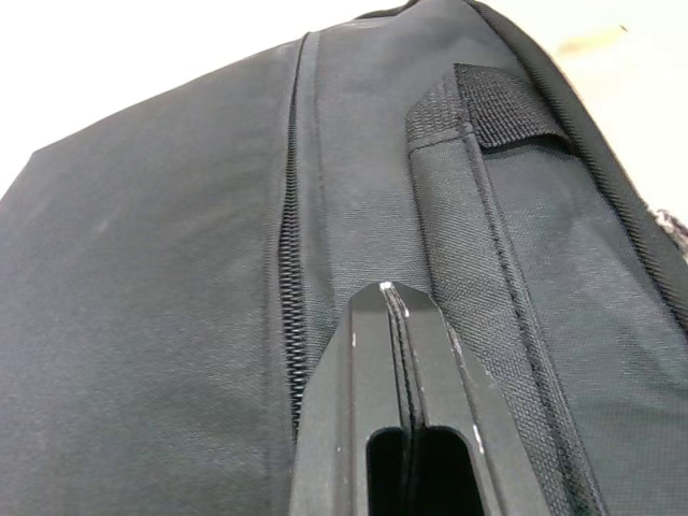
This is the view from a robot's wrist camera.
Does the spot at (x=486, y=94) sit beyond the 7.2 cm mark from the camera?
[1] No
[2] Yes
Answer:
2
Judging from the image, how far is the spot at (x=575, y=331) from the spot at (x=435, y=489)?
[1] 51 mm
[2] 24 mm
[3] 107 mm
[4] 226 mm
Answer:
1
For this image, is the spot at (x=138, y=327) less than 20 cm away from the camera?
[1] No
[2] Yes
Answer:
2
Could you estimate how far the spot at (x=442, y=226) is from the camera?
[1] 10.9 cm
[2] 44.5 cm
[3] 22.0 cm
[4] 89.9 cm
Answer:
1
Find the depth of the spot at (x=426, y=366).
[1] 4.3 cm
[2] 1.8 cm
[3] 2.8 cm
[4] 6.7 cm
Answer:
4
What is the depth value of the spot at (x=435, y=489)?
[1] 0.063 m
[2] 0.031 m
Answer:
1
